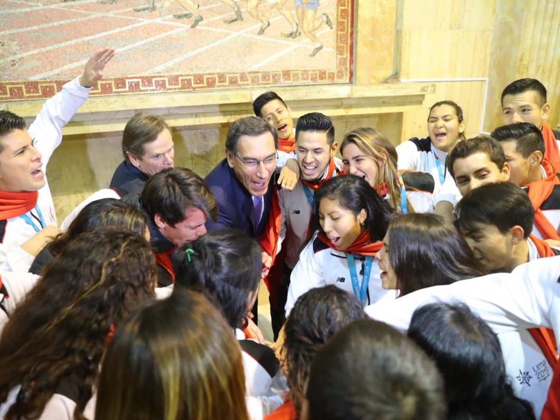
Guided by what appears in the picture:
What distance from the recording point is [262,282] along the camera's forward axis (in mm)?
4520

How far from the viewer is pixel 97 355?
44.7 inches

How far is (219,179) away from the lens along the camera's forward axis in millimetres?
2658

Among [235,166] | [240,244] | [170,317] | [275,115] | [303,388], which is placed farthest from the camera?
[275,115]

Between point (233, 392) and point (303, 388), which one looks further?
point (303, 388)

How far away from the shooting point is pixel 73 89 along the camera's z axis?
2.94 meters

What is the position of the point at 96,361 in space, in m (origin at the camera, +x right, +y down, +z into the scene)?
(-0.53, 0.44, 1.13)

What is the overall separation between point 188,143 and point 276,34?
1.66m

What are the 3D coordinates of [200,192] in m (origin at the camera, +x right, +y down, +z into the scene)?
(-0.43, -0.09, 2.11)

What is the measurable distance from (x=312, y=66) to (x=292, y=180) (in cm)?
275

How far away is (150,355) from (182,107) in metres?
3.77

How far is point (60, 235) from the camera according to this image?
1.94 meters

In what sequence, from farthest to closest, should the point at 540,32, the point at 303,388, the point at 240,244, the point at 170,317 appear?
the point at 540,32 → the point at 240,244 → the point at 303,388 → the point at 170,317

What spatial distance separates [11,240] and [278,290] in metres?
1.85

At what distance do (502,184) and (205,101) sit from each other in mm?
3202

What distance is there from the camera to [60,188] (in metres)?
4.44

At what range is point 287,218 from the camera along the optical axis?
291cm

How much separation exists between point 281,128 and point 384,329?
3.00 m

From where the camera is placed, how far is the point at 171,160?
2821mm

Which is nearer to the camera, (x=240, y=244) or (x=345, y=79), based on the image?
(x=240, y=244)

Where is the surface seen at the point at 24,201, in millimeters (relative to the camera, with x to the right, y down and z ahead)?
(-1501, -51, 2273)

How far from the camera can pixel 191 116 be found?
14.2 feet

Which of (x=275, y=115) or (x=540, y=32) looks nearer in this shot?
(x=275, y=115)
